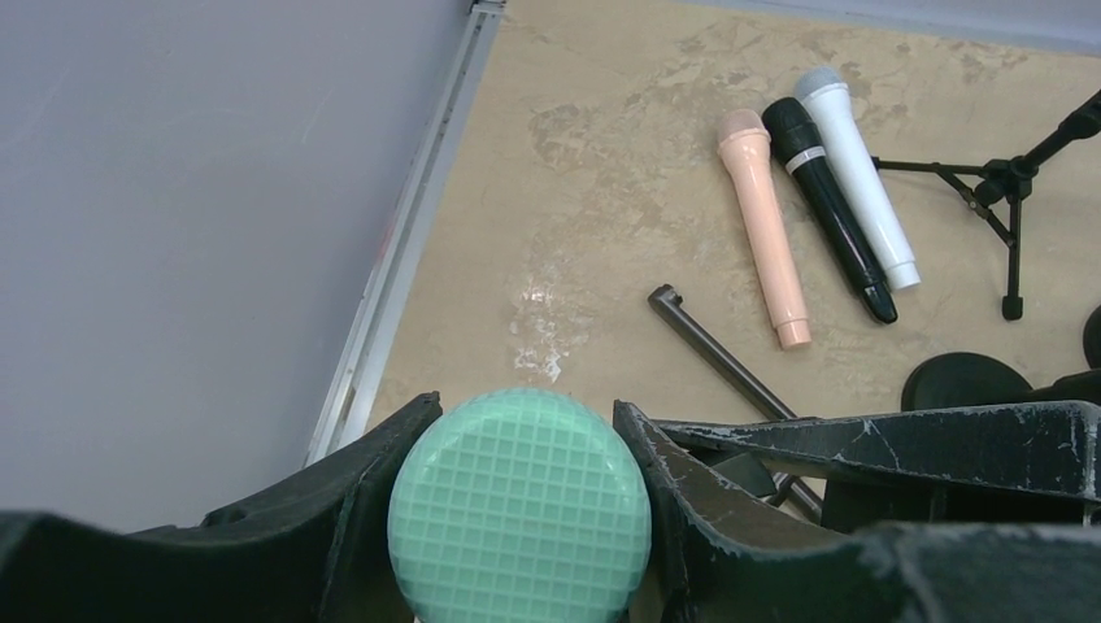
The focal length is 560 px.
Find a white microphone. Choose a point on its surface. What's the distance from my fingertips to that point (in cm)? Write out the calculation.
Where the fingertips would meet: pixel (529, 408), depth ≈ 14.8 cm
White microphone: pixel (819, 87), depth ≈ 53.5 cm
Ahead = object depth − fingertip depth = 53.5 − 14.8 = 38.7 cm
Right of the fingertips ≈ 26.0 cm
Down from the fingertips ≈ -24.6 cm
Straight-line distance = √(ahead² + right² + down²) = √(38.7² + 26.0² + (-24.6)²) = 52.7 cm
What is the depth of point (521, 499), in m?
0.089
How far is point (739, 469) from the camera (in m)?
0.175
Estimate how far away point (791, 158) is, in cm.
53.0
